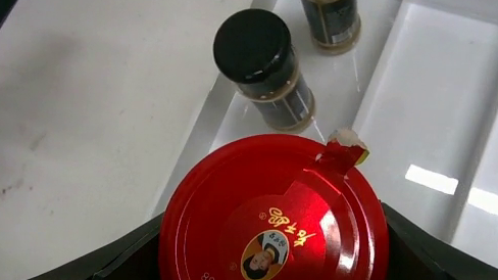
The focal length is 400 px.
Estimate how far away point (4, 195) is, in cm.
34.3
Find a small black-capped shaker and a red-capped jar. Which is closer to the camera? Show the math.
Small black-capped shaker: pixel (253, 50), depth ≈ 20.1 cm
Red-capped jar: pixel (274, 239), depth ≈ 10.7 cm
Compare the depths: 10.7 < 20.1
Answer: red-capped jar
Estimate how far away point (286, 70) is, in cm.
20.9
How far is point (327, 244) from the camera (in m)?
0.11
